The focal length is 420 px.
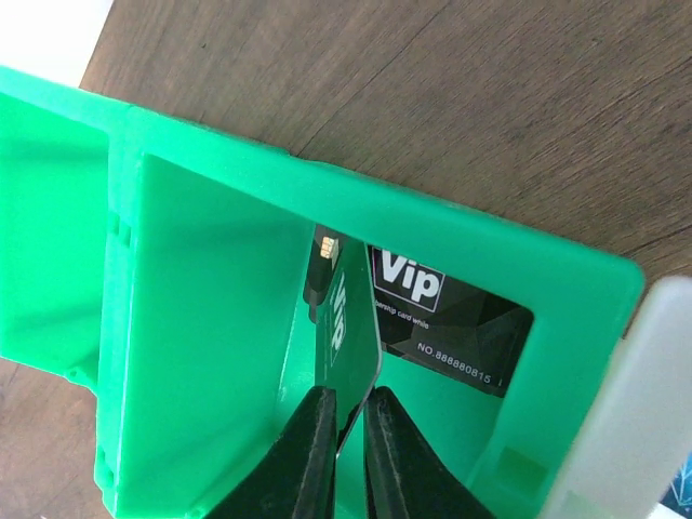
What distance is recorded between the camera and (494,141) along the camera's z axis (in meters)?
0.136

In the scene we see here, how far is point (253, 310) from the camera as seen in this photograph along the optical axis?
0.553 feet

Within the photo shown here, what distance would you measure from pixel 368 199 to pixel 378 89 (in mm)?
99

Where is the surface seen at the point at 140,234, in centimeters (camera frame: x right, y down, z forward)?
(-5.7, -0.7, 11.7)

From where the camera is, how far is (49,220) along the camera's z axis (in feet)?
0.684

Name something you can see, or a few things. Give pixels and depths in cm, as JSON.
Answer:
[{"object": "dark Vip card", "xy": [449, 318], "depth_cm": 14.6}]

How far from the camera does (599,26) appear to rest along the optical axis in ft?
0.380

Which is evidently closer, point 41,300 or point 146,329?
point 146,329

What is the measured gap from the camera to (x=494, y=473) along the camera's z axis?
2.65 inches

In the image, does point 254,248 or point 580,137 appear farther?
point 254,248

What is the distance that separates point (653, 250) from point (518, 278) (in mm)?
81

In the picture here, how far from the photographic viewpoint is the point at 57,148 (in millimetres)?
199

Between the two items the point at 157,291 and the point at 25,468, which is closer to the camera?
the point at 157,291

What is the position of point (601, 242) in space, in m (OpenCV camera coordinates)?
(0.075, -0.005, 0.122)

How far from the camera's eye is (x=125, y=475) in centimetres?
14.6

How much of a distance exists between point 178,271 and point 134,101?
17.3 centimetres

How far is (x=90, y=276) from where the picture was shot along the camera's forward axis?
23.4 centimetres

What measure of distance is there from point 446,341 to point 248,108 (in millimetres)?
138
